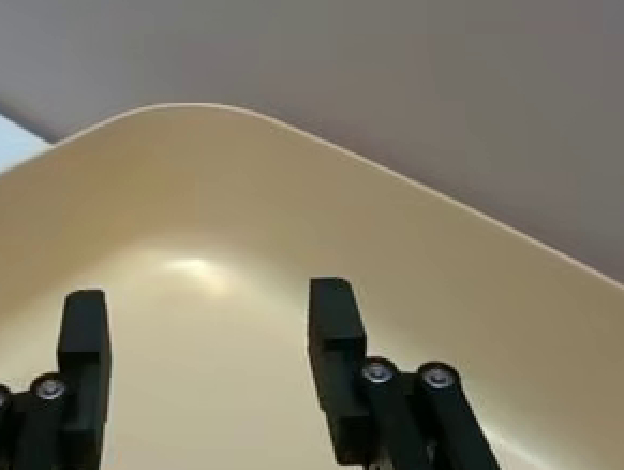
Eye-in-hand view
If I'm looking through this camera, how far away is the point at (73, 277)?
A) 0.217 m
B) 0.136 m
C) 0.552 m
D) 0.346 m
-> D)
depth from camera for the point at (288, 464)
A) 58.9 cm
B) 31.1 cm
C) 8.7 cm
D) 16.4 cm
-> B)
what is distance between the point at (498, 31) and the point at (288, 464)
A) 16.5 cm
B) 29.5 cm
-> A)
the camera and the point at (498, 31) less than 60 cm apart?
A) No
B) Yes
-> B)
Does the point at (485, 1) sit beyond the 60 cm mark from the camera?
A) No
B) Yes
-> A)
